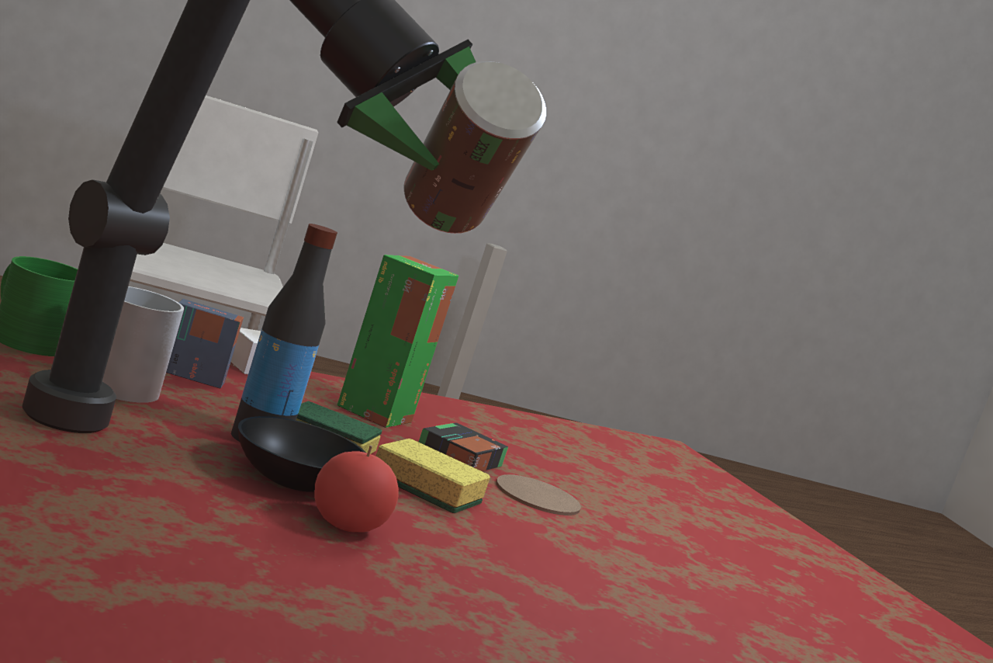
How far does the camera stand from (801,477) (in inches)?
203.25

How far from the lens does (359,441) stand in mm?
1318

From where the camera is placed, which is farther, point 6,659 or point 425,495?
point 425,495

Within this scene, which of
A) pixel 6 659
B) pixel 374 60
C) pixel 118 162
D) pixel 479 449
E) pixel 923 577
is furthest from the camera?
pixel 923 577

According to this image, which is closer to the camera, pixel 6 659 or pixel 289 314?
pixel 6 659

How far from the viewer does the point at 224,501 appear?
1.10m

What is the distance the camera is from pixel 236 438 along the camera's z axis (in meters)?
1.27

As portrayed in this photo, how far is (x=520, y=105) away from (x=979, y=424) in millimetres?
4935

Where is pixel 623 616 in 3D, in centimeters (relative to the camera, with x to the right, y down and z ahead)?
(11.6, 26.0, 113.7)

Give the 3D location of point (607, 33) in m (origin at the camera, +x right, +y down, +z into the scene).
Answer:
(0.399, -1.074, 4.494)

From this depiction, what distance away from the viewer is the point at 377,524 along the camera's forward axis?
1.11 m

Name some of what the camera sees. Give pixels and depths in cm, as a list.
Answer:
- coaster (538,494): 140.6 cm
- sponge (434,475): 126.8 cm

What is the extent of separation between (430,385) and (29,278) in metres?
3.35

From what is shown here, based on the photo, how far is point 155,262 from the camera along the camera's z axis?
9.577 ft

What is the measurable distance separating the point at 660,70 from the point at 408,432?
334.1 centimetres

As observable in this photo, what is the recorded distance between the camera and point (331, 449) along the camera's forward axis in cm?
125.6

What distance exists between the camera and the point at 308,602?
3.125 feet

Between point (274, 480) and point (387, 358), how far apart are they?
33.8cm
